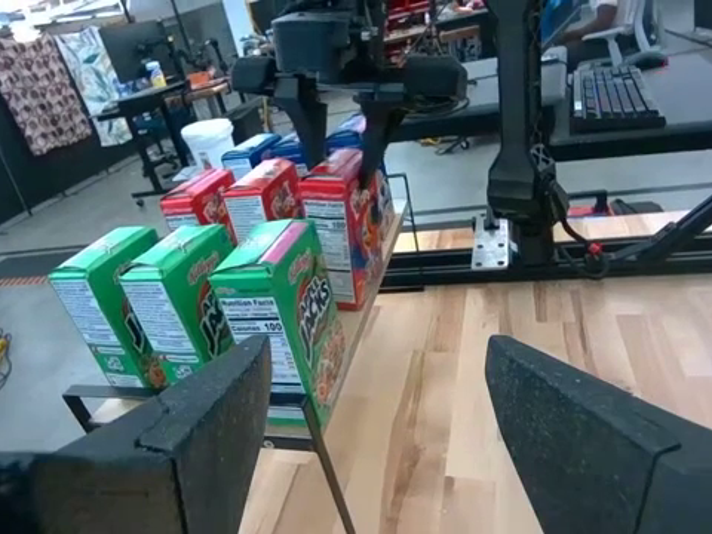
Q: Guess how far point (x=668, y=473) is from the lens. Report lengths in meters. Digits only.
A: 0.06
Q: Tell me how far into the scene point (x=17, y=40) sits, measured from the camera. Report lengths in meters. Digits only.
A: 4.70
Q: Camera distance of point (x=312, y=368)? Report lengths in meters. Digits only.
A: 0.30
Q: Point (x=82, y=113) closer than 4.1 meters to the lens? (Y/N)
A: N
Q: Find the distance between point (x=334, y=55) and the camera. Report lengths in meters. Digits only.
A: 0.32
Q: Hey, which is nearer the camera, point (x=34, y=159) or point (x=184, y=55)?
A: point (x=184, y=55)
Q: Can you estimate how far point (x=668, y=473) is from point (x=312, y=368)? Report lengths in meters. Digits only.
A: 0.25
